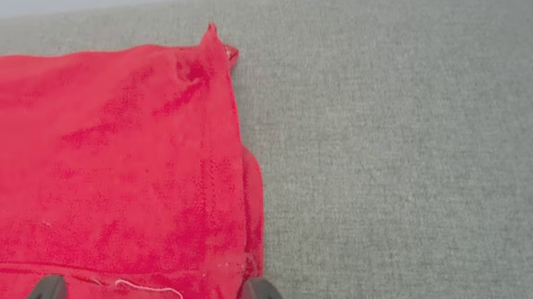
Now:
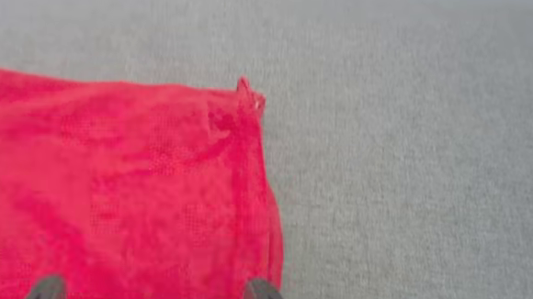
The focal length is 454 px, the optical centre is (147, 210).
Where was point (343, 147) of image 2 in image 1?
[333, 190]
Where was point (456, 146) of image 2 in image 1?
[481, 170]
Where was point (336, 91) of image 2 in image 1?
[318, 116]
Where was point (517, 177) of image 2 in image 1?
out of view
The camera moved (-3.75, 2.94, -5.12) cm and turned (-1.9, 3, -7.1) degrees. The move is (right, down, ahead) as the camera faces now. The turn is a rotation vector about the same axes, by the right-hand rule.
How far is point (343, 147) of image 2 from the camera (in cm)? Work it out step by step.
In image 1: (333, 190)
Lens distortion: small
Without the rotation = (333, 190) rotated by (1.9, -3, 7.1) degrees = (308, 197)
Shift in y = 197 - 147 = 50 px
Pixels from centre = 197 - 210 = -13 px
Depth = (focal length * move down - pixels from centre * move ahead) / shift = (454 * 2.94 - (-13) * (-5.12)) / 50 = (1334.76 - 66.56) / 50 = 1268.2 / 50 = 25.4 cm
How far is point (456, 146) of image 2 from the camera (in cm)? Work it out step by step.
In image 1: (481, 170)
Lens distortion: too large to triangulate
Depth by eye ≈ 24.6 cm
